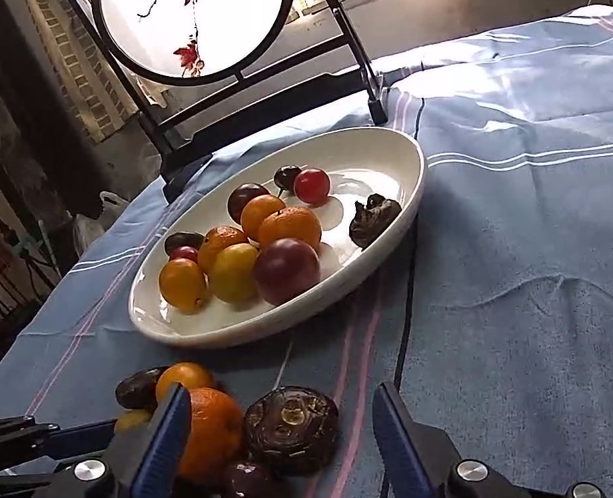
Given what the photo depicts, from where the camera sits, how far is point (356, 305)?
0.772ft

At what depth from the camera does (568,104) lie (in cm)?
31.1

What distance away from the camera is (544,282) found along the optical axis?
6.46 inches

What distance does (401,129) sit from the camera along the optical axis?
1.387ft

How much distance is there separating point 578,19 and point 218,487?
2.566 ft

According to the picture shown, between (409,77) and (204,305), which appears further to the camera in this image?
(409,77)

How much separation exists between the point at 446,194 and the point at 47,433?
302 millimetres

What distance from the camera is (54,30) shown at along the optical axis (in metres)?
1.055

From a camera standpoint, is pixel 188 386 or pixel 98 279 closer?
pixel 188 386

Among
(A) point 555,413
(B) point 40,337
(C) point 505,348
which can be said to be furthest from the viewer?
(B) point 40,337

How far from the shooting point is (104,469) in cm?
6.8

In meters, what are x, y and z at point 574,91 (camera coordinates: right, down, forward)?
(0.267, -0.162, 0.323)

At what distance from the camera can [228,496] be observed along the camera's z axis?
139 mm

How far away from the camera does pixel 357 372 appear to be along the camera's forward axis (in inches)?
7.66

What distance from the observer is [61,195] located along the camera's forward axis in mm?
1540

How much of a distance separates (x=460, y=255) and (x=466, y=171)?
0.094 metres

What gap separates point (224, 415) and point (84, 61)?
4.662 ft

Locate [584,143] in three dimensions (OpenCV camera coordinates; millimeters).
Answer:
(214, -86, 257)

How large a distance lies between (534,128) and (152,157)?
1245 mm

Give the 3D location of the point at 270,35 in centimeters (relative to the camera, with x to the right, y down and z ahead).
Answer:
(-4.5, -29.5, 51.1)

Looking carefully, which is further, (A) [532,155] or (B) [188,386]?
(A) [532,155]

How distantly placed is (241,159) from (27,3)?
47.34 inches

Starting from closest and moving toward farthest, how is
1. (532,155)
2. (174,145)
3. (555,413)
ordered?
1. (555,413)
2. (532,155)
3. (174,145)
